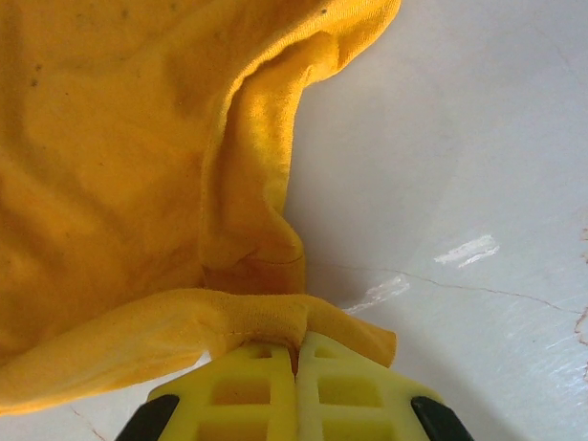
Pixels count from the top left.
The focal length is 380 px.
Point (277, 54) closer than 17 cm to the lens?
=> Yes
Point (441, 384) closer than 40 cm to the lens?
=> Yes
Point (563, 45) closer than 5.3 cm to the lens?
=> No
